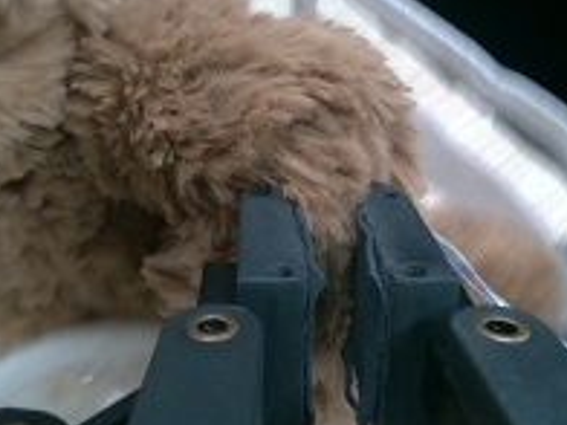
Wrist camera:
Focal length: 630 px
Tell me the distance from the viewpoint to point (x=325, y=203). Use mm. approx. 105 mm
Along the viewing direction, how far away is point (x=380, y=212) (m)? approx. 0.10 m
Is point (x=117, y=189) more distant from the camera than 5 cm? yes
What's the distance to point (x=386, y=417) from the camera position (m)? approx. 0.08 m
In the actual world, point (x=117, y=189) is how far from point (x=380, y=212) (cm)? approx. 5 cm
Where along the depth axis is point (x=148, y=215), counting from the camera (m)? approx. 0.13 m
